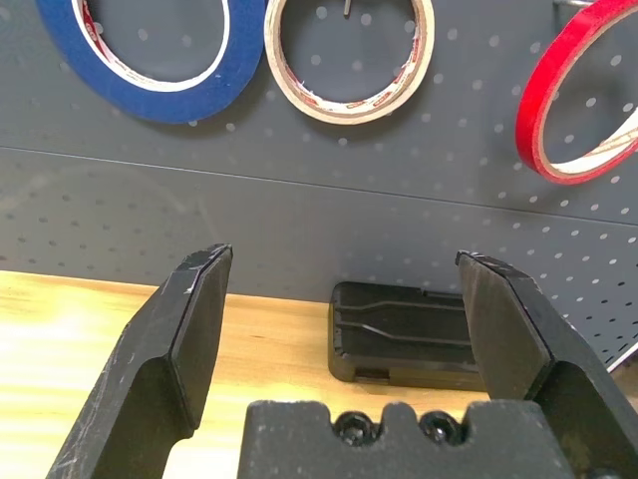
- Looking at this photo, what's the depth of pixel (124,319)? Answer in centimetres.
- Looks like 32.6 cm.
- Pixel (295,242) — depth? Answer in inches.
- I'd say 12.6 in.
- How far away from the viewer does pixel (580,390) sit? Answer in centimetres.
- 7.1 cm.
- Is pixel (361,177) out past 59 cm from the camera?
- no
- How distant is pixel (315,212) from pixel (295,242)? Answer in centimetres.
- My estimate is 3.5 cm.
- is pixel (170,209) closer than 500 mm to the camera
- yes
